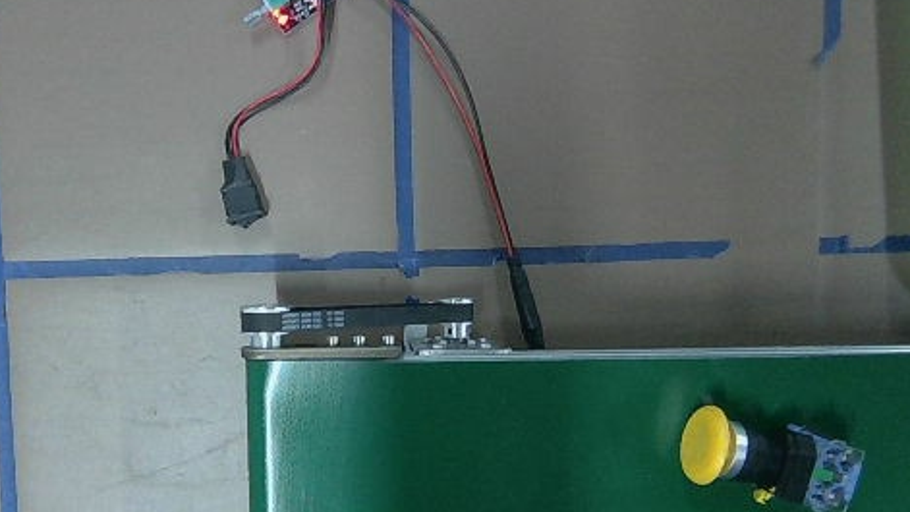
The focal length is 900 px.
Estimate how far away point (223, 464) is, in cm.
53.0
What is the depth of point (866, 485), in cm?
45.3
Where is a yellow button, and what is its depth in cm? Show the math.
Pixel: (710, 441)
Endpoints: (708, 406), (708, 483)
Span in the image = 483 - 406 = 77 px
Actual span ≈ 3.8 cm
Depth = focal length × actual span / span in the image = 900 × 3.8 / 77 = 44.4 cm
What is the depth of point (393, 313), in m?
0.466
